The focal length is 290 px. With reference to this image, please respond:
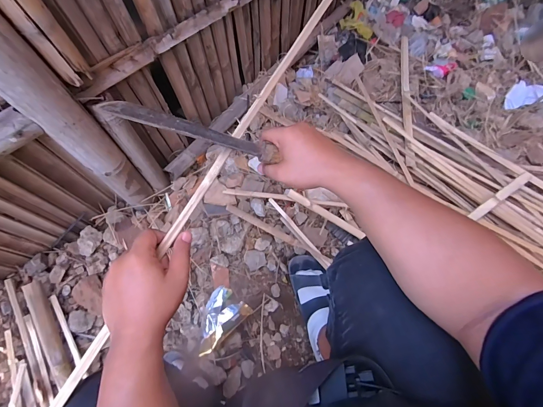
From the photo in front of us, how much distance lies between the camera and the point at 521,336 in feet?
0.826

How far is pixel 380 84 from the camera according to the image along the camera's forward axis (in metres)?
0.970

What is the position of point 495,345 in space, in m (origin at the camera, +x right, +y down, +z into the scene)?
(0.194, 0.123, 0.270)

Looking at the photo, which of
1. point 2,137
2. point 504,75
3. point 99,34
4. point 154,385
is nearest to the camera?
point 154,385

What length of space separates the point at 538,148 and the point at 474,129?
16.8cm

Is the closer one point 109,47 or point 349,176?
point 349,176

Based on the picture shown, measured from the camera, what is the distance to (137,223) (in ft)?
2.390

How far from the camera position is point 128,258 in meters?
0.313

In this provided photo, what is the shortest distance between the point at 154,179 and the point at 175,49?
12.65 inches

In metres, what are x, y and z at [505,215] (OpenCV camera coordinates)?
(0.591, 0.027, 0.768)

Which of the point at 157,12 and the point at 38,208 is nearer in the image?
the point at 157,12

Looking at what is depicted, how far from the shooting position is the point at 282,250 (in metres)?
0.791

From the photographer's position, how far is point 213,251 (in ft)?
2.479

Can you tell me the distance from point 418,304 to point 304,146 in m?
0.224

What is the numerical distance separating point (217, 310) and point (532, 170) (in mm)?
941

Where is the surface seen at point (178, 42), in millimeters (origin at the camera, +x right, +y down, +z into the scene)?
(-198, -339, 571)

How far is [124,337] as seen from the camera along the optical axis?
28.9cm

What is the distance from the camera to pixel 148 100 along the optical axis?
607 millimetres

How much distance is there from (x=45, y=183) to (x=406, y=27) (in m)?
1.226

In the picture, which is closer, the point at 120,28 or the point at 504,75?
the point at 120,28

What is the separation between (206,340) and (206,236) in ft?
0.793

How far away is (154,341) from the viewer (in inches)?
11.71

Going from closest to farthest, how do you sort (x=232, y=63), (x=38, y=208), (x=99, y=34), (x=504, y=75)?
(x=99, y=34), (x=38, y=208), (x=232, y=63), (x=504, y=75)
